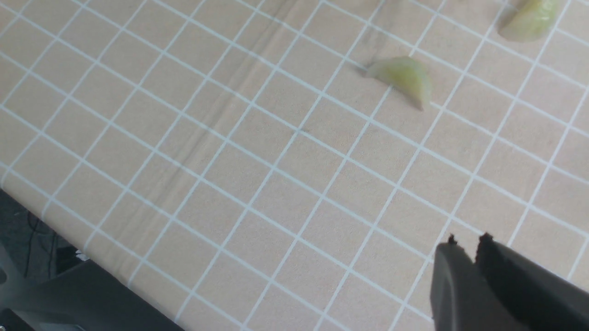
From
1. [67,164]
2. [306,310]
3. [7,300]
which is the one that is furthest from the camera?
[7,300]

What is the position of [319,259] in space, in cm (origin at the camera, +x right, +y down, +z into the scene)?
(1.3, 6.9, 33.4)

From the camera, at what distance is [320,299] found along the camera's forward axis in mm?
326

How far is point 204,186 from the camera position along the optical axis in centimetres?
35.3

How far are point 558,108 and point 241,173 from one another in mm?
274

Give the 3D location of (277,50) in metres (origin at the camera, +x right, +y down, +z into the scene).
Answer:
(-0.024, -0.111, 0.379)

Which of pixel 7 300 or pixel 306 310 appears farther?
pixel 7 300

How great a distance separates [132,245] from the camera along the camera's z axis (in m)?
0.34

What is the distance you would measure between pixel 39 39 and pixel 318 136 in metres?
0.28

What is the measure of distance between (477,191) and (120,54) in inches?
13.29

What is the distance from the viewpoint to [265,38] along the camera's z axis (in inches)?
15.07

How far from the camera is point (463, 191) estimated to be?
1.119 feet

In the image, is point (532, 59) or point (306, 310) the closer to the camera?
point (306, 310)

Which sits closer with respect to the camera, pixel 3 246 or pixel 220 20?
pixel 220 20

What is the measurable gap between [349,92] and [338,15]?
0.252 feet

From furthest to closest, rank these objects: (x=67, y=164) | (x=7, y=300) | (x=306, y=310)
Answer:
1. (x=7, y=300)
2. (x=67, y=164)
3. (x=306, y=310)

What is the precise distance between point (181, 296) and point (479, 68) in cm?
31.6

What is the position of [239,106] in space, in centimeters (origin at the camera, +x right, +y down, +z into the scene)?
(-5.6, -5.9, 36.9)

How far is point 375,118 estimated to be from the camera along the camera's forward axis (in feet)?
1.18

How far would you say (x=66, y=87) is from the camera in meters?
0.38

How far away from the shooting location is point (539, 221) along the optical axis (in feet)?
1.09

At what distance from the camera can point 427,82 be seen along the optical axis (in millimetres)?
349

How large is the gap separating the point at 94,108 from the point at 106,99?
0.01m
